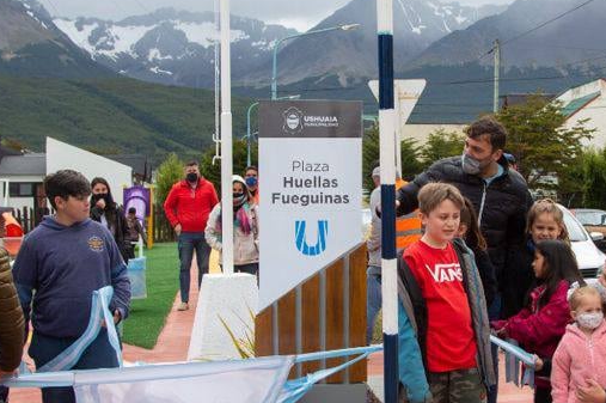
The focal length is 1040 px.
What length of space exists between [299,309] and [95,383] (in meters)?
1.44

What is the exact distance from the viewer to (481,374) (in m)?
5.31

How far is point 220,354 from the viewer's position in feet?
26.3

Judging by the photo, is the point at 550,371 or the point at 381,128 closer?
the point at 381,128

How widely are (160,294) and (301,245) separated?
12.1 metres

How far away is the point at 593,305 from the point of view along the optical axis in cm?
575

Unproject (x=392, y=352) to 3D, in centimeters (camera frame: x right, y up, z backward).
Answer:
(41, -69, -480)

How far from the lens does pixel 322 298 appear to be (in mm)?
6136

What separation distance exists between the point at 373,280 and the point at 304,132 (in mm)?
2675

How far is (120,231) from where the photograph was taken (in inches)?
476

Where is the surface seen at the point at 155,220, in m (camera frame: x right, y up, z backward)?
(-7.36, -0.96, -51.51)

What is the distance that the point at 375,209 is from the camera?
24.0 feet

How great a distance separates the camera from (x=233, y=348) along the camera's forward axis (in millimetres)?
7961

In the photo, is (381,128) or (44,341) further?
(44,341)

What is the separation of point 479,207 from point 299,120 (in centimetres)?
121

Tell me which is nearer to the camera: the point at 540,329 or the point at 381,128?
the point at 381,128

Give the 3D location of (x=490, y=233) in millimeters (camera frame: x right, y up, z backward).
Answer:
(1127, -196, -6338)

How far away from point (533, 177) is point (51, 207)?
4232 cm

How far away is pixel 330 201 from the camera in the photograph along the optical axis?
6.21 metres

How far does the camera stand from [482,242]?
5.90 meters

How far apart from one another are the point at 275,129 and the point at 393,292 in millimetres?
1665
